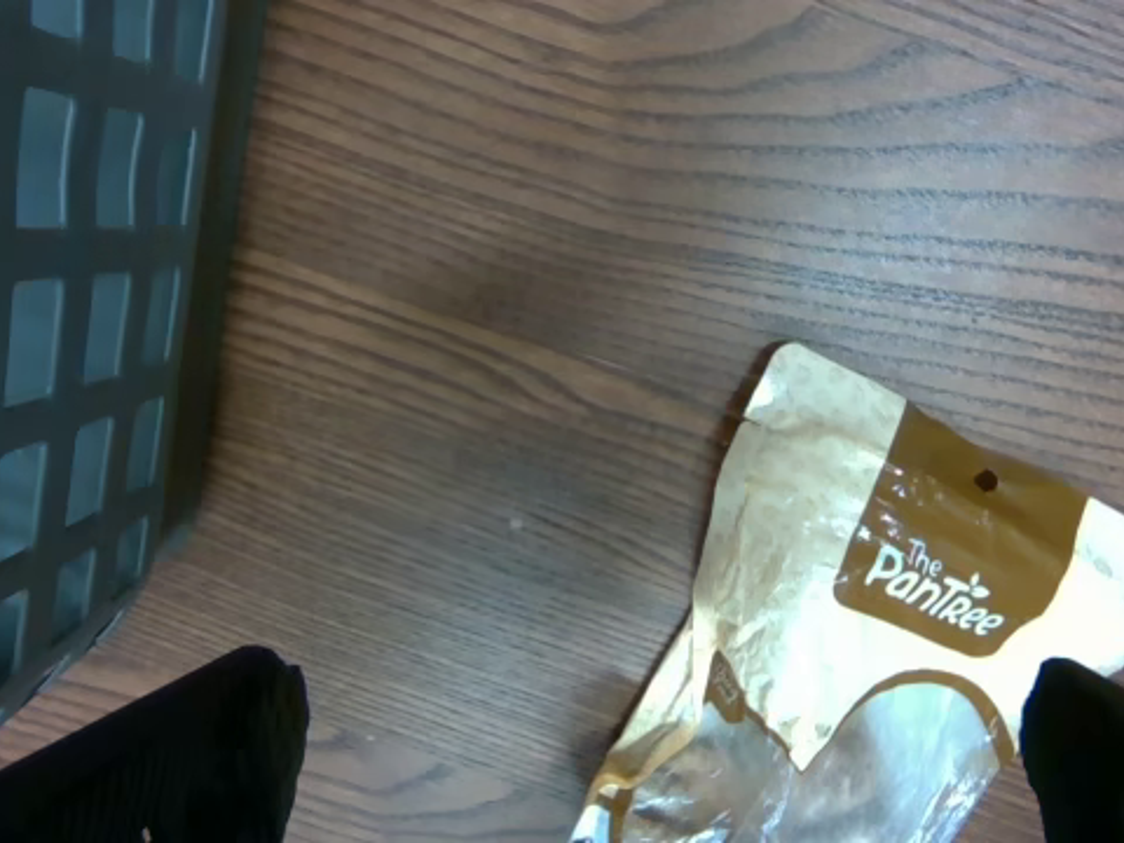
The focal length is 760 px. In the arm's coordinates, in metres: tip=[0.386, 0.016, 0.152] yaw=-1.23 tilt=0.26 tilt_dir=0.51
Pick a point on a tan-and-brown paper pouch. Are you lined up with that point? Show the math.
Tan-and-brown paper pouch: at (914, 570)
Going straight down, the gripper lands at: (672, 433)
Offset right in the picture ≈ 0.074 m
Offset up in the picture ≈ -0.035 m
Picture right, in the arm's axes = (cos(yaw), sin(yaw)) = (cos(-1.23), sin(-1.23)) = (0.334, -0.942)
Picture up, in the arm's axes = (-sin(yaw), cos(yaw)) = (0.942, 0.334)
Move = offset right · picture right + offset up · picture up = 0.074 · (0.334, -0.942) + (-0.035) · (0.942, 0.334) = (-0.008, -0.081) m
Target = tip + move = (0.386, 0.016) + (-0.008, -0.081) = (0.378, -0.065) m
Length of the move = √((-0.008)² + (-0.081)²) = 0.081 m
Lined up (within 0.02 m)? 0.081 ≥ 0.02, so no
